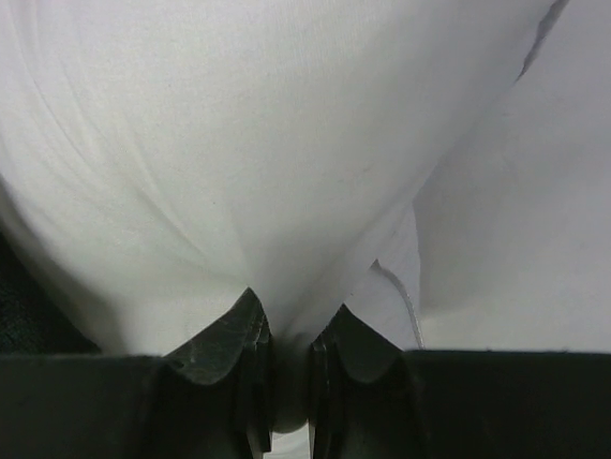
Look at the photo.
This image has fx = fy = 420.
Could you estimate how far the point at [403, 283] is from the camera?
about 0.311 metres
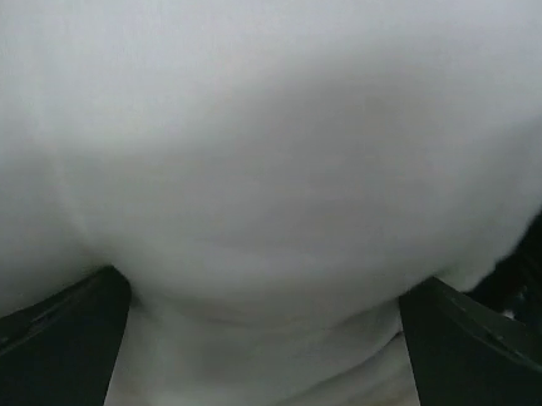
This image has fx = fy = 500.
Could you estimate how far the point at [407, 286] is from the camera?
about 0.135 metres
